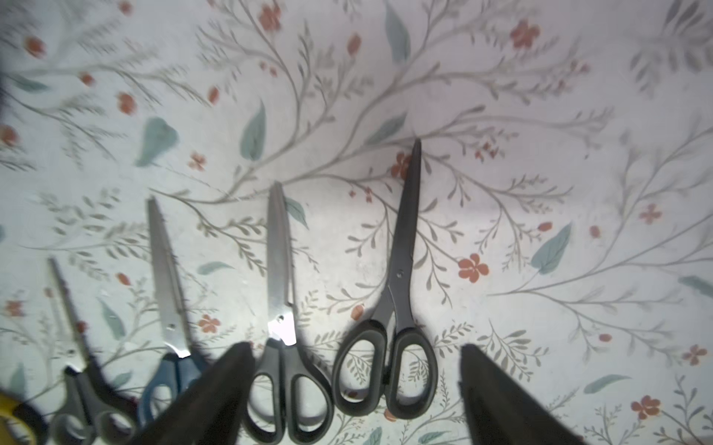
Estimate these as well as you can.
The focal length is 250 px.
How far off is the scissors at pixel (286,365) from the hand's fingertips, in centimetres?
9
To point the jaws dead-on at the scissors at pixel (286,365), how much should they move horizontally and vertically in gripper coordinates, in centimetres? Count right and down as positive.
-5, 7
